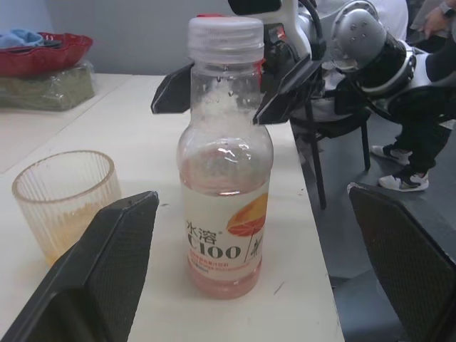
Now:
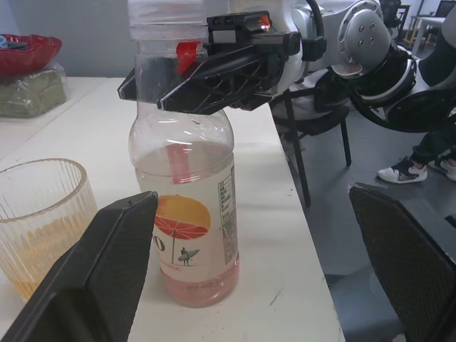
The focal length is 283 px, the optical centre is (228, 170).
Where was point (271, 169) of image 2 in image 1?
[284, 170]
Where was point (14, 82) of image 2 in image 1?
[48, 78]
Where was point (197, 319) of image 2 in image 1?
[205, 301]
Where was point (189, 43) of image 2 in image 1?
moved
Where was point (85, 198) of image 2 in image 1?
[112, 187]
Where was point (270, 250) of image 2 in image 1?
[277, 245]
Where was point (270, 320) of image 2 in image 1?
[272, 307]
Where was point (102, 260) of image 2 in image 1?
on the gripper
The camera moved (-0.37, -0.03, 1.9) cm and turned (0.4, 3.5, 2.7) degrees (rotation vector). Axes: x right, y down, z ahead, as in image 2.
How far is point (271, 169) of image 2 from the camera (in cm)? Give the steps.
Same point in image 1: (284, 170)
Lens distortion: small
Corrected for the turn = (284, 170) rotated by (-0.4, -3.5, -2.7) degrees = (266, 170)
Parallax in x = 266 - 271 = -5 px, too small to triangulate
Estimated depth ≈ 36.1 cm
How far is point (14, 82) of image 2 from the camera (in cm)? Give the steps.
Same point in image 1: (48, 78)
Lens distortion: small
Corrected for the turn = (48, 78) rotated by (-0.4, -3.5, -2.7) degrees = (19, 86)
Parallax in x = 19 - 14 = 5 px, too small to triangulate
Estimated depth ≈ 47.0 cm
